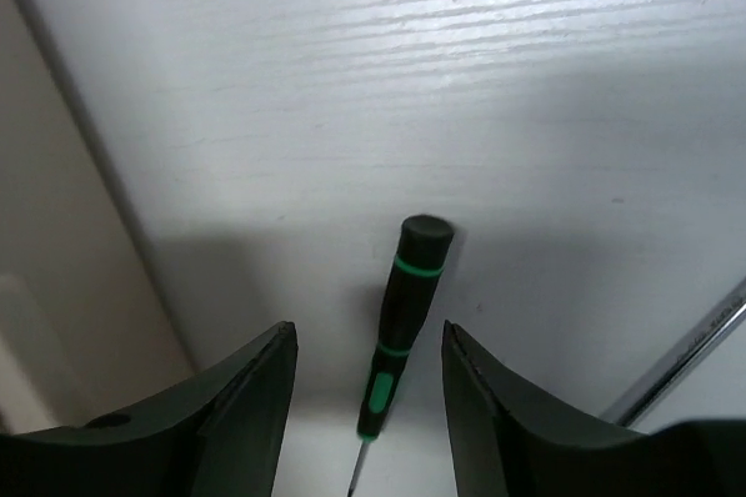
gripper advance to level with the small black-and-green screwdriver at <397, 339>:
0.011 meters
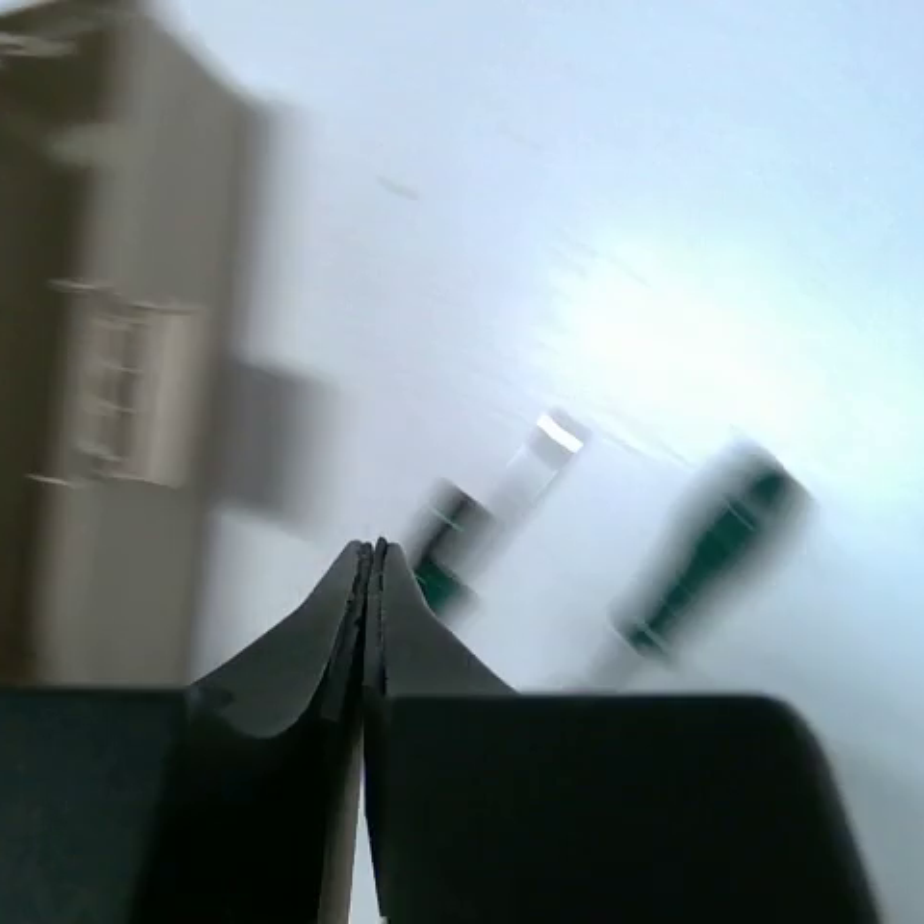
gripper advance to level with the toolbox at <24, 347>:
0.302 meters
